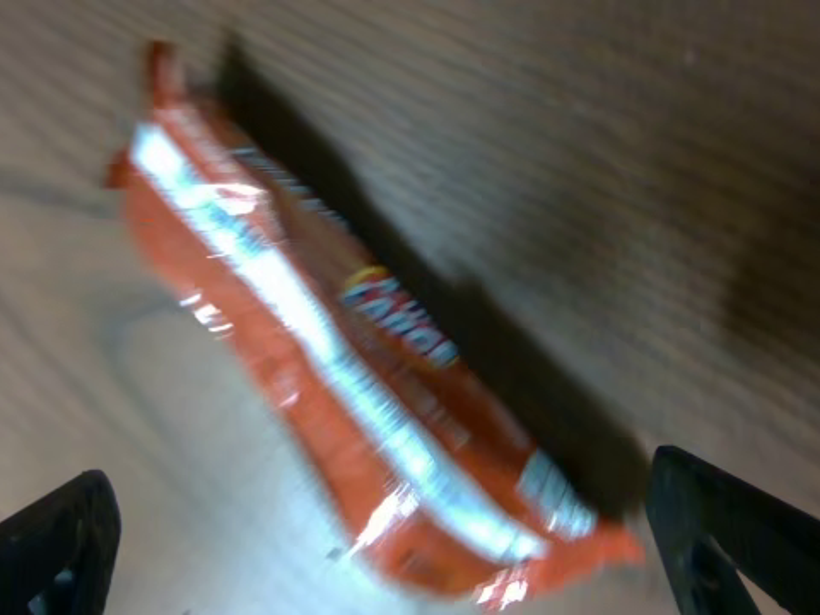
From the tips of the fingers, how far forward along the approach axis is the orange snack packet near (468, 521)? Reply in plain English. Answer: 0.7 inches along the approach axis.
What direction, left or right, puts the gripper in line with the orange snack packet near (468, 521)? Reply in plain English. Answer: I'd say right.
